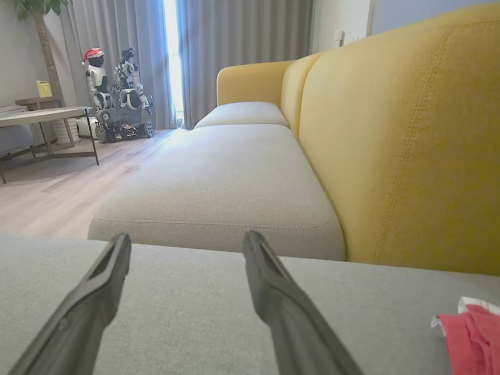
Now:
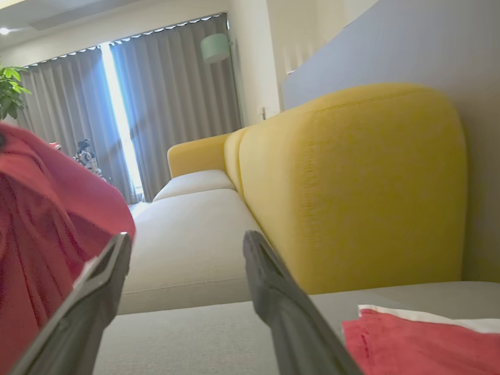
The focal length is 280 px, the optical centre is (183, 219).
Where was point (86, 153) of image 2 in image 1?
[129, 64]
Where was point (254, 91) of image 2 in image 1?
[336, 10]
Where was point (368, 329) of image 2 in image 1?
[484, 335]
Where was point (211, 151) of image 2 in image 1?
[268, 79]
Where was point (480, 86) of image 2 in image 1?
out of view
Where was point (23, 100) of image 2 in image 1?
out of view
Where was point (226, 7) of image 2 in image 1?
out of view
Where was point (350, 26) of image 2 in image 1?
out of view
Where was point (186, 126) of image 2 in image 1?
[243, 46]
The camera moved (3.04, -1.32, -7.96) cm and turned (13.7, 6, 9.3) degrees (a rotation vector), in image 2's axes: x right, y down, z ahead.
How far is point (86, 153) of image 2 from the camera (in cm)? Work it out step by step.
Match in image 1: (129, 64)
Lens distortion: small
Corrected for the turn = (129, 64) rotated by (-13.7, -6, -9.3) degrees = (86, 151)
Disparity in y = 151 - 153 = -2 px, too small to triangulate
Depth by eye: about 347.9 cm
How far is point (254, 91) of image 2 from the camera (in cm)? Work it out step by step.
Match in image 1: (336, 10)
Lens distortion: too large to triangulate
Depth by eye: about 239.5 cm
